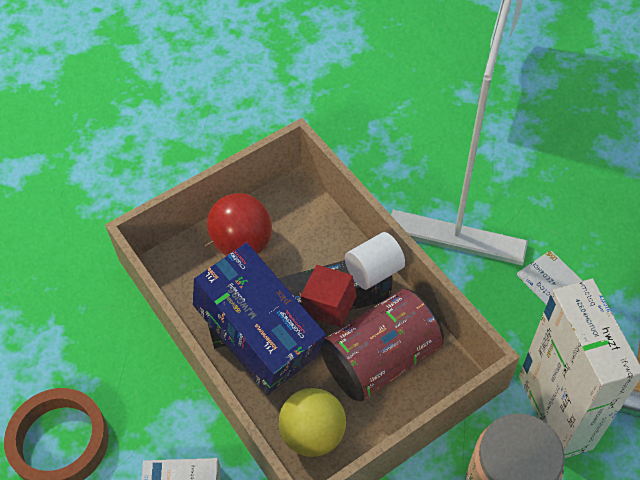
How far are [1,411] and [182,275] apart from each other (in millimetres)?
240

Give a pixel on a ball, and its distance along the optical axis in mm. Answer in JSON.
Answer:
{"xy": [312, 422], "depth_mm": 858}

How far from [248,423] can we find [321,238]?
0.899 ft

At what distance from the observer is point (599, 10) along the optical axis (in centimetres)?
125.0

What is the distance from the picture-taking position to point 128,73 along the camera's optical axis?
1.20 meters

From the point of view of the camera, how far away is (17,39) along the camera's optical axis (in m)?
1.24

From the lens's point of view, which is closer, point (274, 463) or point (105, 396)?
point (274, 463)

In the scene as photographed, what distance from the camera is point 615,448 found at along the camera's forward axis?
906 millimetres

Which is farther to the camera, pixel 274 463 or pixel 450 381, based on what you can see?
pixel 450 381

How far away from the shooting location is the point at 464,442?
2.996 feet

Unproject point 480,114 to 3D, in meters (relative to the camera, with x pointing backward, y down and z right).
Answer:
(-0.858, -0.120, 0.153)

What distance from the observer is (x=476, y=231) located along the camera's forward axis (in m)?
1.04

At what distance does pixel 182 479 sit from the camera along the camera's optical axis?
0.87 meters

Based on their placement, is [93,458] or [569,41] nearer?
[93,458]

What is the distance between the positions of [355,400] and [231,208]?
0.809 ft

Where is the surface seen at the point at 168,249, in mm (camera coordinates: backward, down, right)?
(-1045, 11, -176)

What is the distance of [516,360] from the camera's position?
2.901ft

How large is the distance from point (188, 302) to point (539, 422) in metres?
0.41

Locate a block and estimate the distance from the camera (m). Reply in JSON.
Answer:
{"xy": [329, 295], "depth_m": 0.900}
